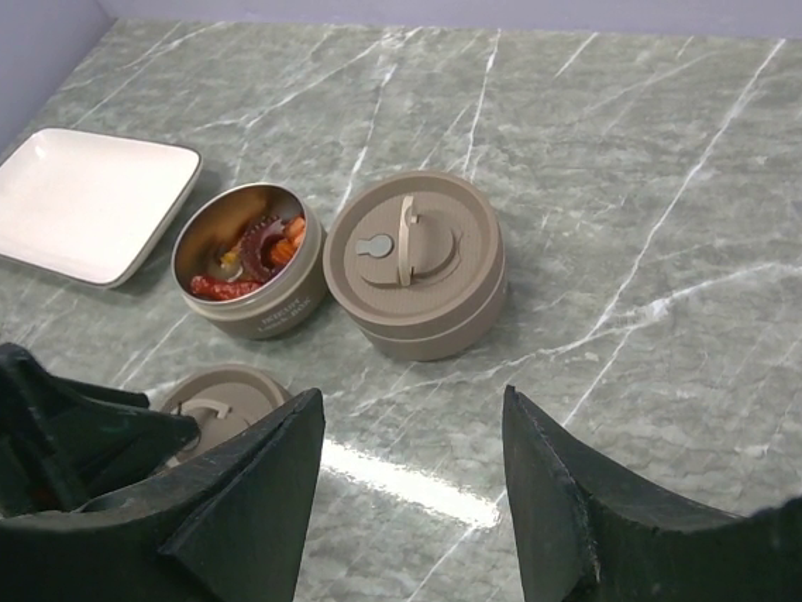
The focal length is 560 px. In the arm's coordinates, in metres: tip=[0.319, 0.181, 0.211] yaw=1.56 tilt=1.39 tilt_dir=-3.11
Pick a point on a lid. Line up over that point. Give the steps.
Lid: at (413, 250)
Going straight down, the gripper lands at: (510, 532)
Error right in the image ≈ -0.041 m
Error up in the image ≈ 0.161 m
Image right, in the arm's axes = (cos(yaw), sin(yaw)) = (cos(1.56), sin(1.56)) = (0.011, 1.000)
Image up, in the arm's axes = (-sin(yaw), cos(yaw)) = (-1.000, 0.011)
Move = error right × image right + error up × image up = -0.041 × (0.011, 1.000) + 0.161 × (-1.000, 0.011) = (-0.161, -0.039) m
Goal = tip + move = (0.319, 0.181) + (-0.161, -0.039) = (0.158, 0.142) m
Length of the move = √((-0.161)² + (-0.039)²) = 0.166 m
Already lined up (within 0.02 m)? 0.166 ≥ 0.02, so no
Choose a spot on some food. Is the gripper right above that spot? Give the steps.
Food: at (269, 240)
Going straight down, the gripper lands at: (510, 532)
Error right in the image ≈ -0.162 m
Error up in the image ≈ 0.210 m
Image right, in the arm's axes = (cos(yaw), sin(yaw)) = (cos(1.56), sin(1.56)) = (0.011, 1.000)
Image up, in the arm's axes = (-sin(yaw), cos(yaw)) = (-1.000, 0.011)
Move = error right × image right + error up × image up = -0.162 × (0.011, 1.000) + 0.210 × (-1.000, 0.011) = (-0.212, -0.160) m
Goal = tip + move = (0.319, 0.181) + (-0.212, -0.160) = (0.107, 0.021) m
Length of the move = √((-0.212)² + (-0.160)²) = 0.266 m
Lined up (within 0.02 m)? 0.266 ≥ 0.02, so no
